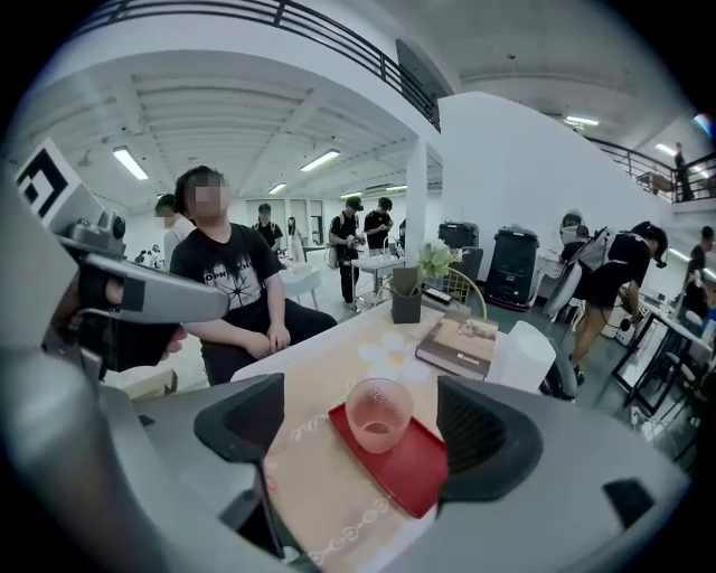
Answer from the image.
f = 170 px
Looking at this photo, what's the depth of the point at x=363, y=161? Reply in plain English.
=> The z-distance from the camera to the point at x=363, y=161 is 2.93m.
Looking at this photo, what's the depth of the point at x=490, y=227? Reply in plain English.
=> The z-distance from the camera to the point at x=490, y=227 is 2.10m.
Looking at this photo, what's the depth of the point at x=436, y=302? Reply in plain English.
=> The z-distance from the camera to the point at x=436, y=302 is 0.74m.
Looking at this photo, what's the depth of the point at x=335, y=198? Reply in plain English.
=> The z-distance from the camera to the point at x=335, y=198 is 4.91m.
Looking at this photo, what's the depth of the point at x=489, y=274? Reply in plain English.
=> The z-distance from the camera to the point at x=489, y=274 is 1.93m.
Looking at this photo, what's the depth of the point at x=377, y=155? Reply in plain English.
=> The z-distance from the camera to the point at x=377, y=155 is 2.68m.
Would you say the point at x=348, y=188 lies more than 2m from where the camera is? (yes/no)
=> Yes.
